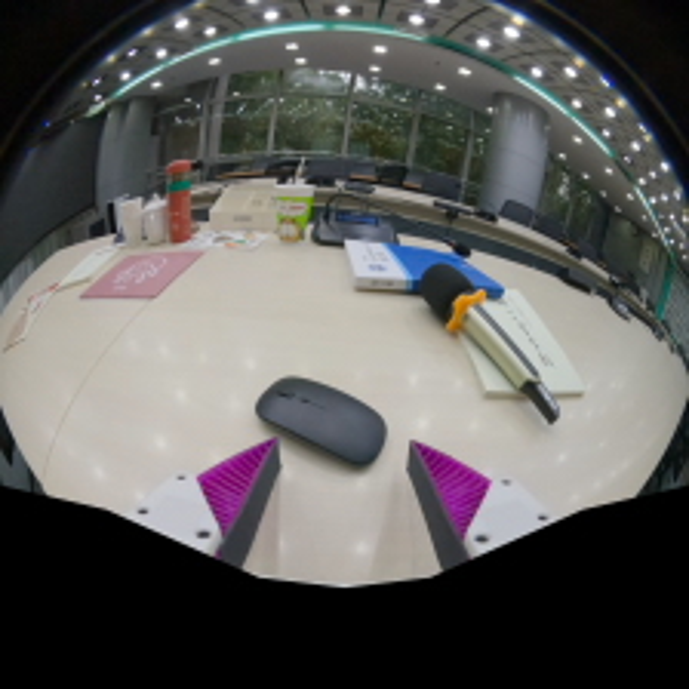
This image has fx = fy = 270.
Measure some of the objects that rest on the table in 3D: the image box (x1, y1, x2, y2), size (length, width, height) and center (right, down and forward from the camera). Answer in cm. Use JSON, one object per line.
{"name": "black computer mouse", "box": [255, 378, 388, 464], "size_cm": [10.4, 4.7, 2.4], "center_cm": [-1.8, 6.4, 21.3]}

